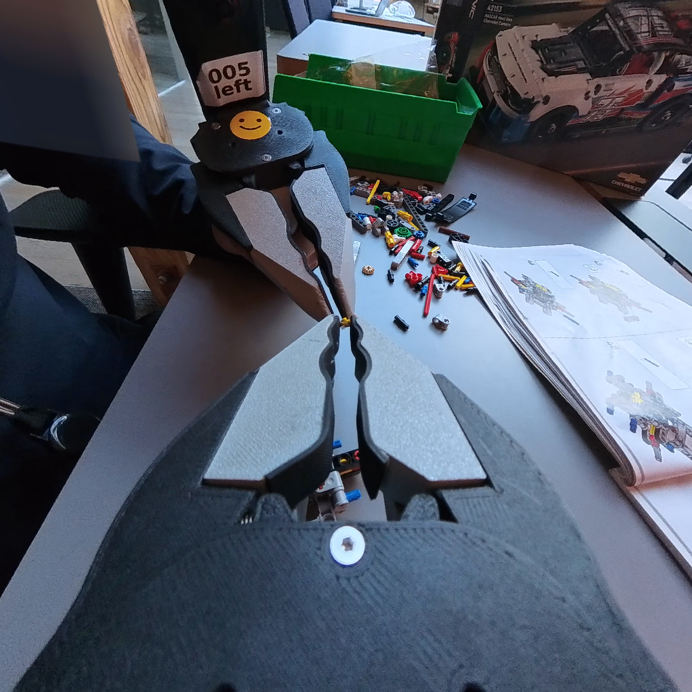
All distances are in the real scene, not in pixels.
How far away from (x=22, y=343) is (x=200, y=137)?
0.626ft

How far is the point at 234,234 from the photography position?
0.16 metres

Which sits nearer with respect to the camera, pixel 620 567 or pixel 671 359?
pixel 620 567

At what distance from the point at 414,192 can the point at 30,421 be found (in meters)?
0.47

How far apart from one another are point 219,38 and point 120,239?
0.920 ft

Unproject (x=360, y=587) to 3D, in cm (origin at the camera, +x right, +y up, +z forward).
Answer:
(0.2, -3.7, 4.5)

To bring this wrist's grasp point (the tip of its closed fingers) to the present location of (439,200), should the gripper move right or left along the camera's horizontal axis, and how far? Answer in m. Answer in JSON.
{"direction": "right", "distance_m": 0.135}

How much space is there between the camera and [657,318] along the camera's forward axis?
0.936ft

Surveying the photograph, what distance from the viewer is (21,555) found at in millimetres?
190

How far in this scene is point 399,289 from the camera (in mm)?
295

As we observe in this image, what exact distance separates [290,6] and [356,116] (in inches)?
33.96

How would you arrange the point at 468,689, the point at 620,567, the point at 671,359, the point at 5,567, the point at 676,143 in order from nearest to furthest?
1. the point at 468,689
2. the point at 620,567
3. the point at 5,567
4. the point at 671,359
5. the point at 676,143

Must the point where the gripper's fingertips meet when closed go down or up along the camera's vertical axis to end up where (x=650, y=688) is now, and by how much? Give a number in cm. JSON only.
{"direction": "down", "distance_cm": 6.0}

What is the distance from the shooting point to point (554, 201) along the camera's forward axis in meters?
0.47

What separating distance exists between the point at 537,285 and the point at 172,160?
40.1cm

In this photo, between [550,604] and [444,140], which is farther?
[444,140]

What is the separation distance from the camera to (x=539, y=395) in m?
0.23

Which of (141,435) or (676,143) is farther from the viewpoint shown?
(676,143)

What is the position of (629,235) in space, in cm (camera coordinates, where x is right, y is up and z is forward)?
(41.2, 16.1, 42.1)

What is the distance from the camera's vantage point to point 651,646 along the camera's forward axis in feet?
0.47

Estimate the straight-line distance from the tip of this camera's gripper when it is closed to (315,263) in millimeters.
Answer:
107

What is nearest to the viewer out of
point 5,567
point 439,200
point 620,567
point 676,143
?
point 620,567

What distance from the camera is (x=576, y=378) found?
0.23 metres

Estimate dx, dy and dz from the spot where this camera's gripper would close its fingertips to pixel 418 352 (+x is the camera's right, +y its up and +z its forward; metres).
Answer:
(0.062, -0.019, 0.092)

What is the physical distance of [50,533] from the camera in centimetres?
14.7

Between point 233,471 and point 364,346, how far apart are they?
0.06 m

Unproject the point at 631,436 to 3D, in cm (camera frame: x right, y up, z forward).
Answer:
(19.3, -6.1, 19.6)
